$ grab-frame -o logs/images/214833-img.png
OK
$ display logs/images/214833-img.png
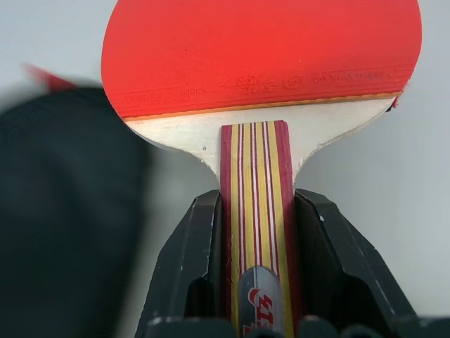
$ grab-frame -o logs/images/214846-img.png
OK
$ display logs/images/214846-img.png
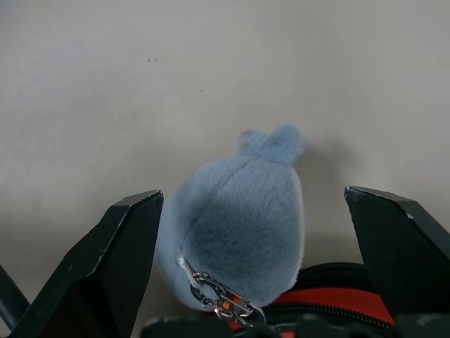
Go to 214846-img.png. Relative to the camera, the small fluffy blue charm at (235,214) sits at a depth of 9.9 cm.
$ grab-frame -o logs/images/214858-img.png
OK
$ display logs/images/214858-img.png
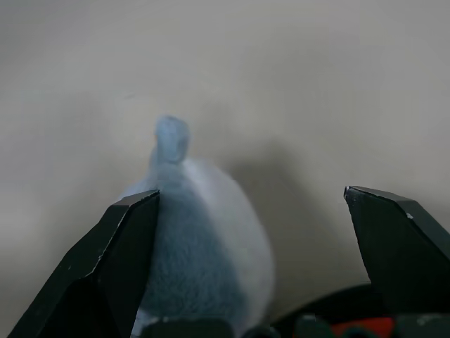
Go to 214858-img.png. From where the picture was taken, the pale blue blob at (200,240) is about 8.9 cm away.
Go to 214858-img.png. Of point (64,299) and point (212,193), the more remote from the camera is point (212,193).
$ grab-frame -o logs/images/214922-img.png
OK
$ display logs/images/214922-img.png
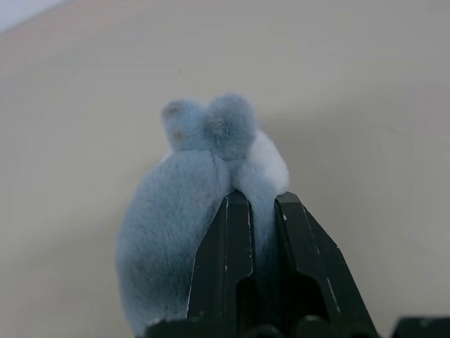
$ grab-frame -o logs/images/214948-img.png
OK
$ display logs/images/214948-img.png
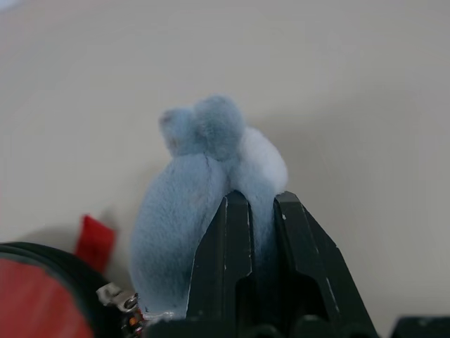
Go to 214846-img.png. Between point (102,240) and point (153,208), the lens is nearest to point (102,240).
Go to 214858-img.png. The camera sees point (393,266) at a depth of 7.6 cm.
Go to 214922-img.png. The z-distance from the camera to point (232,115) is 9.2 cm.
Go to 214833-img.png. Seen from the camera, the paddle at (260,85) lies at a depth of 11.3 cm.
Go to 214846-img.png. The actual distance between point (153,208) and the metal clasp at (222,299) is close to 4.0 cm.
